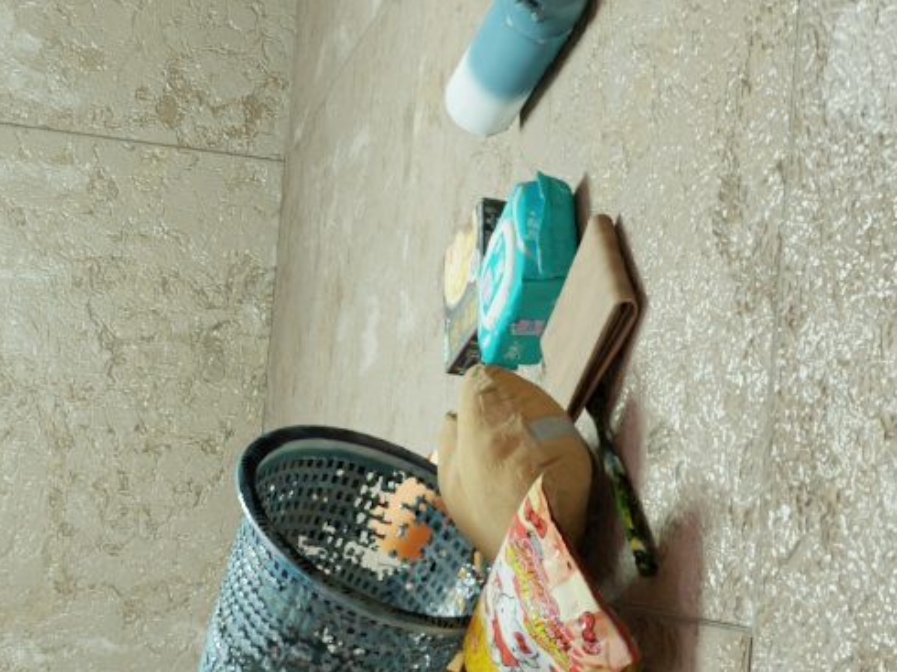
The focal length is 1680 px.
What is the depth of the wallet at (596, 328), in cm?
111.9
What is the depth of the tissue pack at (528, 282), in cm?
124.0
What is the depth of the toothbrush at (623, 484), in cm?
105.3
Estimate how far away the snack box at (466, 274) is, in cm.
137.9
